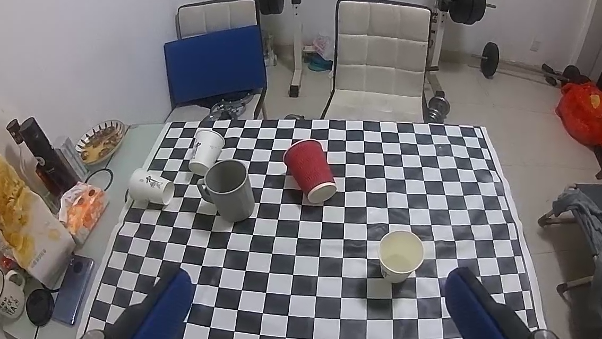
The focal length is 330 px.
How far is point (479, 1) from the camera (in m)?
1.69
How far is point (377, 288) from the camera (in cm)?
55.1
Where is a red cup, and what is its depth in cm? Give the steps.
Pixel: (309, 164)
Edges: (297, 142), (323, 202)
Apparent size = sqrt((323 - 297)**2 + (202 - 142)**2) = 65 px
True size ~ 13.4 cm
Distance from the camera = focal length * true size / apparent size = 330 * 13.4 / 65 = 68.0 cm
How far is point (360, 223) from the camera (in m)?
0.64
